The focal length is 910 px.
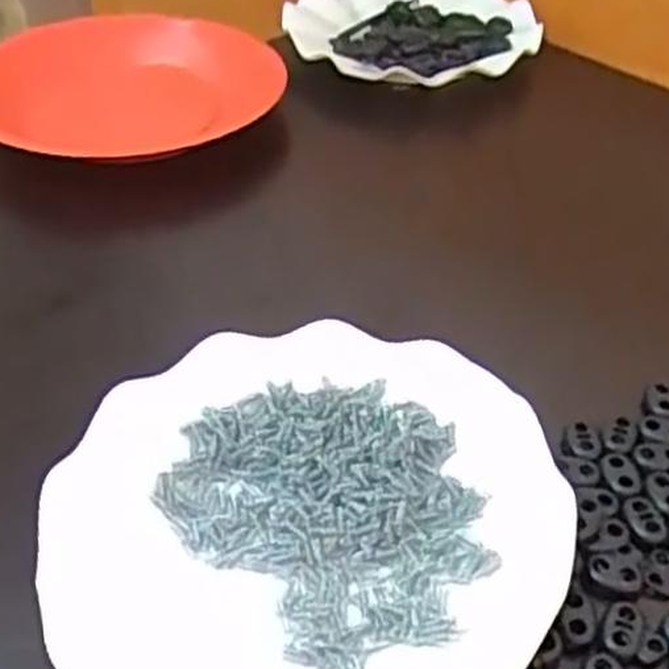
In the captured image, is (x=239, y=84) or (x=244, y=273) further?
(x=239, y=84)

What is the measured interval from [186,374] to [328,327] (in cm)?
6.2

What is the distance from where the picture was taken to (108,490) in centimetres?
33.5

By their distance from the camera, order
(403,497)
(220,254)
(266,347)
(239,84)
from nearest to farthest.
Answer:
(403,497)
(266,347)
(220,254)
(239,84)

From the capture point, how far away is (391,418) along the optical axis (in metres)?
0.367

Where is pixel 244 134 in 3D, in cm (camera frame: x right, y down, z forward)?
(-5.2, -11.6, 53.7)

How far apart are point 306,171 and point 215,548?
0.289 m

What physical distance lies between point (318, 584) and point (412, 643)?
0.040m

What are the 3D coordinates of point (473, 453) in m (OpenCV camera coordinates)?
(0.055, 0.047, 0.356)

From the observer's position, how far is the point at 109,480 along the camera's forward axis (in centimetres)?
33.8

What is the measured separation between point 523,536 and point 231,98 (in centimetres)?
43.2

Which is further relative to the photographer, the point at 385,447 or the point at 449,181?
the point at 449,181

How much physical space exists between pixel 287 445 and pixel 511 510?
0.294 feet

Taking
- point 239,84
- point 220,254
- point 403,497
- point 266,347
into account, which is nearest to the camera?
point 403,497

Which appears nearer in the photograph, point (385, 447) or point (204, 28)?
point (385, 447)

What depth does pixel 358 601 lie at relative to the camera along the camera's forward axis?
317mm

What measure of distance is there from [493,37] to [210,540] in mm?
438

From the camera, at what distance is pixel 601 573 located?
12.70 inches

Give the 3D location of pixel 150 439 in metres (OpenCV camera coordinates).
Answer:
(-0.070, 0.040, 0.356)

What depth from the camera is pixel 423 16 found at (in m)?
0.676

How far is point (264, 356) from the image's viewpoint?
15.06 inches

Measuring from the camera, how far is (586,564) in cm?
32.3

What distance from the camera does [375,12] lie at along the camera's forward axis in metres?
0.676
